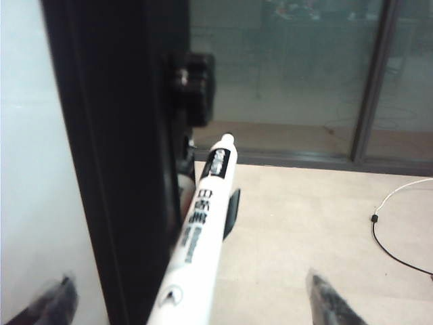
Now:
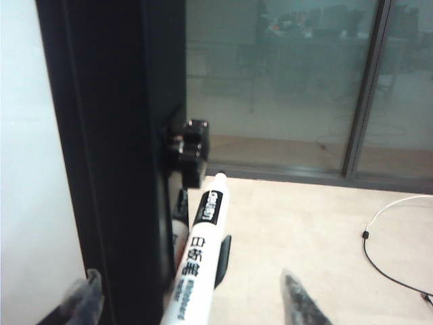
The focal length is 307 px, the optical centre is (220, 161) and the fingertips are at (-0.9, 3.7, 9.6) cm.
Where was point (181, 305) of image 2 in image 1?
[188, 250]
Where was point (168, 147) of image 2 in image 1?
[170, 82]
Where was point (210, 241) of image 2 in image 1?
[217, 193]
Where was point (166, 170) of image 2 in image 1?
[168, 110]
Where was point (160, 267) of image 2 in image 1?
[166, 217]
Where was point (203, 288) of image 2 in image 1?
[211, 236]
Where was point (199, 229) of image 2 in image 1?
[206, 183]
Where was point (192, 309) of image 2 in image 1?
[200, 254]
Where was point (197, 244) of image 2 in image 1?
[204, 195]
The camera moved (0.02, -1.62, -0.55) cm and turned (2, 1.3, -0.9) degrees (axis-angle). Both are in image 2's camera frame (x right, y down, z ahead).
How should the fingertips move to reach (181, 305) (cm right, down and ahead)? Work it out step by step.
In image 1: (188, 250)
Lens distortion: small
Without the rotation = (188, 250) rotated by (-2, -1.3, 0.9) degrees = (179, 261)
Disparity in y = 261 - 305 = -44 px
Pixels from centre = 261 - 161 = 100 px
Depth = (focal length × move down - pixels from centre × move ahead) / disparity = (307 × (-1.62) - 100 × (-0.55)) / (-44) = (-497.34 - (-55)) / (-44) = -442.34 / (-44) = 10.1 cm
Right of the camera = (x - centre x) × depth / focal length = (181 - 220) × 10.1 / 307 = -1.3 cm
Down from the camera = (y - centre y) × depth / focal length = (305 - 161) × 10.1 / 307 = 4.7 cm
Offset = (right, down, depth) - fingertips = (-1.3, 4.7, 10.1) - (-0.9, 3.7, 9.6) = (-0.4, 1.0, 0.5) cm
Between the fingers? maybe
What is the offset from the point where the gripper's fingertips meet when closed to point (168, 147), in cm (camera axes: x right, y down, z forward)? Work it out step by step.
In image 1: (170, 82)
Lens distortion: small
Without the rotation = (170, 82) rotated by (-2, -1.3, 0.9) degrees = (164, 92)
Disparity in y = 92 - 147 = -55 px
Pixels from centre = 92 - 161 = -69 px
Depth = (focal length × move down - pixels from centre × move ahead) / disparity = (307 × (-1.62) - (-69) × (-0.55)) / (-55) = (-497.34 - 37.95) / (-55) = -535.29 / (-55) = 9.7 cm
Right of the camera = (x - centre x) × depth / focal length = (168 - 220) × 9.7 / 307 = -1.6 cm
Down from the camera = (y - centre y) × depth / focal length = (147 - 161) × 9.7 / 307 = -0.4 cm
Offset = (right, down, depth) - fingertips = (-1.6, -0.4, 9.7) - (-0.9, 3.7, 9.6) = (-0.7, -4.1, 0.1) cm
Between the fingers? no
